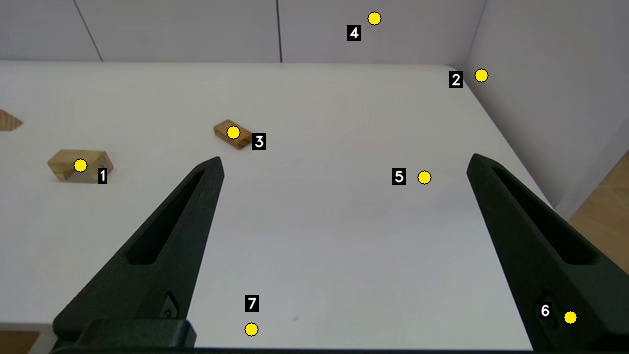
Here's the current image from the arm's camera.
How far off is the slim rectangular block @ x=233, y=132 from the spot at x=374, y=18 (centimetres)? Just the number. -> 36.3
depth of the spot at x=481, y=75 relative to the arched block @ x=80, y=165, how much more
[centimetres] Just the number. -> 22.0
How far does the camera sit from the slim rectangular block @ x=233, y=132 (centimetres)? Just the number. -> 44.2
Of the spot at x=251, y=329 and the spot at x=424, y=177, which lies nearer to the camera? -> spot at x=251, y=329
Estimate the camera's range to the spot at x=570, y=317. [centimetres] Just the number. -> 7.2
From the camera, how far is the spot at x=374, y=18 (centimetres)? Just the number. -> 59.5
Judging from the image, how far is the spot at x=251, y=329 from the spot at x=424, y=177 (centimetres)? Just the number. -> 25.9
